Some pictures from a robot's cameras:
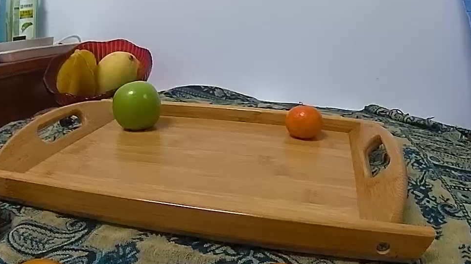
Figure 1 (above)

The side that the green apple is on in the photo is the left.
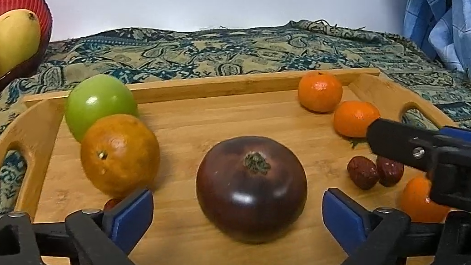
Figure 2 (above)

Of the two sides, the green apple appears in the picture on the left.
